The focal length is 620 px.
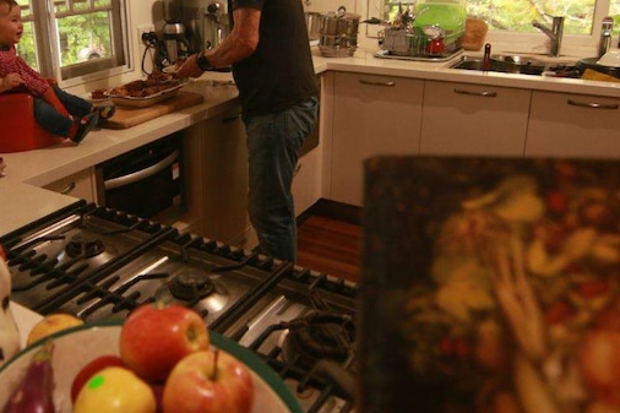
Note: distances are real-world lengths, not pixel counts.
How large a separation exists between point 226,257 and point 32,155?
90cm

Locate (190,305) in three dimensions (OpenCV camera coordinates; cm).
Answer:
(-20, 16, 103)

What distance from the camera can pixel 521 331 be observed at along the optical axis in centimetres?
46

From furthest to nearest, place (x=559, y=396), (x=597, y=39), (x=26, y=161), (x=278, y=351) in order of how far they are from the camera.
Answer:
(x=597, y=39) > (x=26, y=161) > (x=278, y=351) > (x=559, y=396)

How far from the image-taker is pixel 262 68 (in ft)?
7.26

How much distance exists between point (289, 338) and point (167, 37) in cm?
210

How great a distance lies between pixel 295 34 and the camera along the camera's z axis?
2.23 meters

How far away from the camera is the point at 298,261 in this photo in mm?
2993

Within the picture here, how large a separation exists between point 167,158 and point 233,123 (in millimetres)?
434

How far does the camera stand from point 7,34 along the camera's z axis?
1.70 m

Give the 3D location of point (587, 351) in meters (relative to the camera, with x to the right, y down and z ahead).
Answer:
(0.18, 0.09, 0.45)

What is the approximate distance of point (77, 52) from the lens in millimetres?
2529

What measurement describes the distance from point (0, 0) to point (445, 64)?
2.08m

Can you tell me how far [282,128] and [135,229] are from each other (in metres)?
1.10

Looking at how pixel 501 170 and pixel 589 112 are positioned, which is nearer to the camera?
pixel 501 170

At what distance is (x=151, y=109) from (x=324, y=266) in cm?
121

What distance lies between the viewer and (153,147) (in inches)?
84.3

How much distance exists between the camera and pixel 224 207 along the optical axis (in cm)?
264

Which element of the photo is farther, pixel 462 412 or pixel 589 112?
pixel 589 112

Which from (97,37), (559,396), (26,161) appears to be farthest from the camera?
(97,37)

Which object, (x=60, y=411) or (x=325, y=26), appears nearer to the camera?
(x=60, y=411)

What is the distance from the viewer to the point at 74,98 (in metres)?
1.92

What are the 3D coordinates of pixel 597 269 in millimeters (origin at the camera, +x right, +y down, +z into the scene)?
(194, 41, 459)
